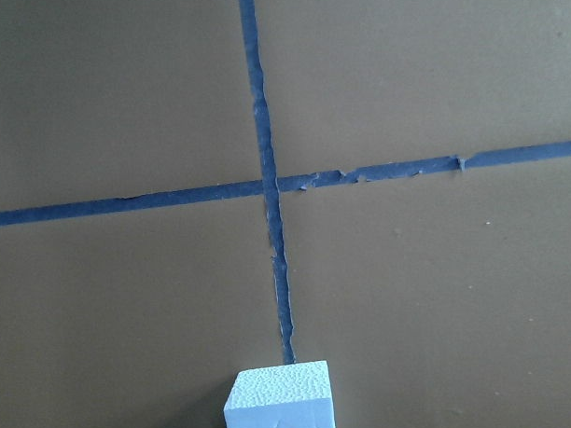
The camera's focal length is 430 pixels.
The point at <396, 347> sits 11.3 in from the camera.
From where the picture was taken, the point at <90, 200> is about 11.6 in away.
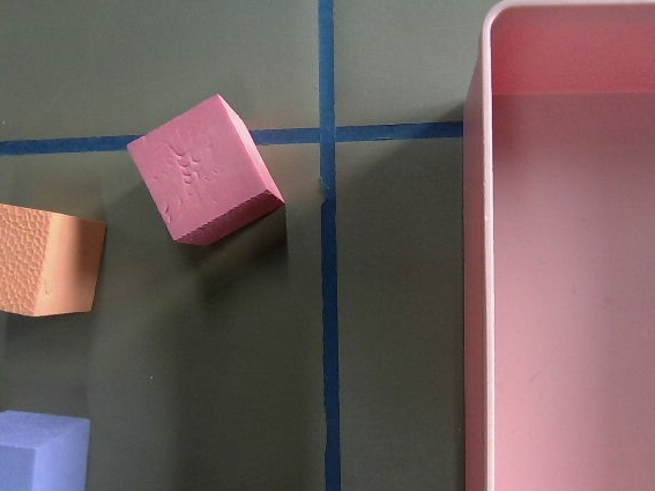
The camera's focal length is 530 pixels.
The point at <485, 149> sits 9.5 in from the camera.
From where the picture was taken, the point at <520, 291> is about 13.1 in away.
